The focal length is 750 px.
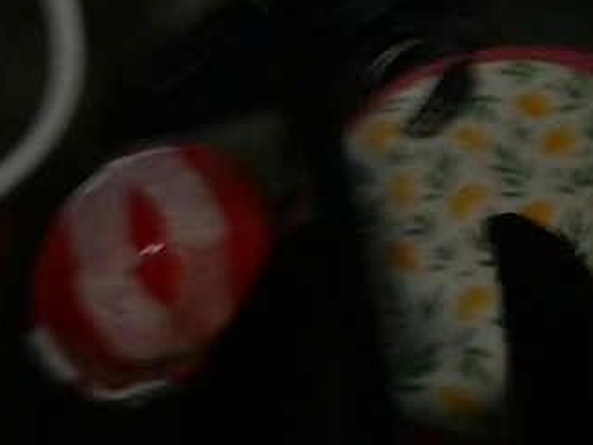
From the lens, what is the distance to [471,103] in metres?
0.31

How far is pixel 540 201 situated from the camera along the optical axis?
29.9 centimetres

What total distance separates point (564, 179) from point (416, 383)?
0.333ft

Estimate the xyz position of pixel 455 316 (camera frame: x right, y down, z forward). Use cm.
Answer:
(6.4, 3.8, 30.3)

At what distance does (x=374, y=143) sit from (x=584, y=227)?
0.09 metres

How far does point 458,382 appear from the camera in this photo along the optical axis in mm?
295

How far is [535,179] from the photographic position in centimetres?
30.2

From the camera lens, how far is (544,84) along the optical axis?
0.31 m

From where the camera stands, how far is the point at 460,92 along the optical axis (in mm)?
316

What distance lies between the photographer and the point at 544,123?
0.30 m

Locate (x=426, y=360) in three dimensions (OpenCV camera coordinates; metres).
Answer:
(0.052, 0.054, 0.300)

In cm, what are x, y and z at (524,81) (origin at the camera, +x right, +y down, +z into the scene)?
(9.8, -6.0, 30.8)

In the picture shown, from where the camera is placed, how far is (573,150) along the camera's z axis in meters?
0.30

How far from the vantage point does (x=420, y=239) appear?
12.31 inches
